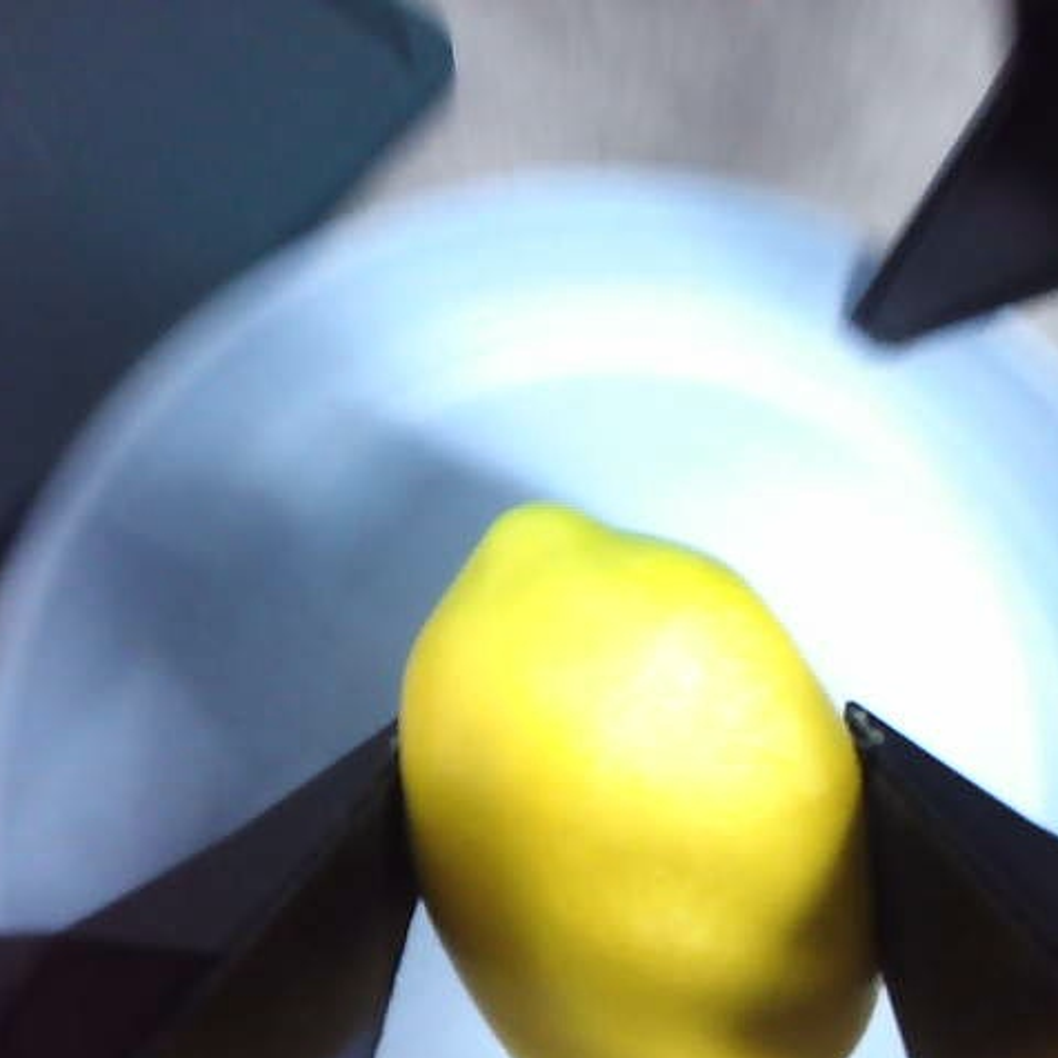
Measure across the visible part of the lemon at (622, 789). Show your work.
Real size ~ 5.0 cm
Endpoints: (406, 806), (859, 771)
Size in pixels = sqrt((859 - 406)**2 + (806 - 771)**2) = 454 px
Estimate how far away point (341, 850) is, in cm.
9.6
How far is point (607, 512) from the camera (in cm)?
26.7
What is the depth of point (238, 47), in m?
0.305
